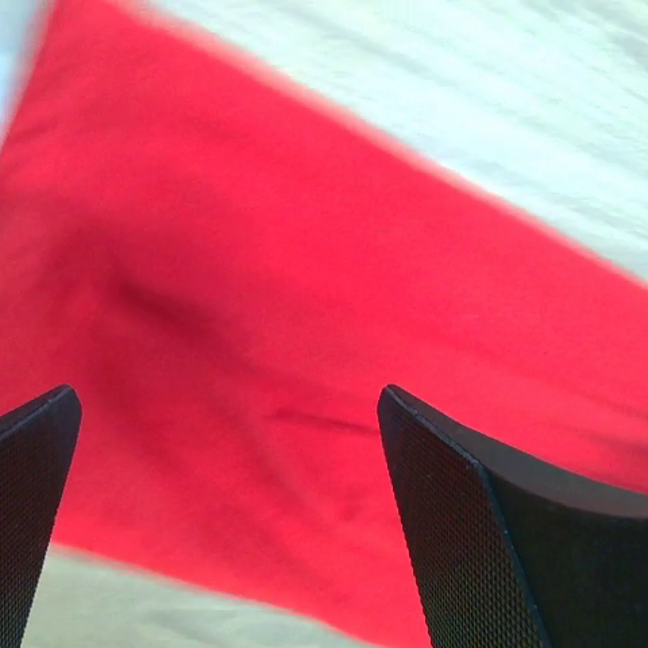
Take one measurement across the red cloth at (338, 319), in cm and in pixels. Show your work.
True span ≈ 21.2 cm
Edges: (234, 593), (402, 152)
Span in the image = √((402 − 234)² + (593 − 152)²) = 472 px
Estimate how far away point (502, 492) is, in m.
0.077
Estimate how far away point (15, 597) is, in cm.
10.9
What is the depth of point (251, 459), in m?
0.234
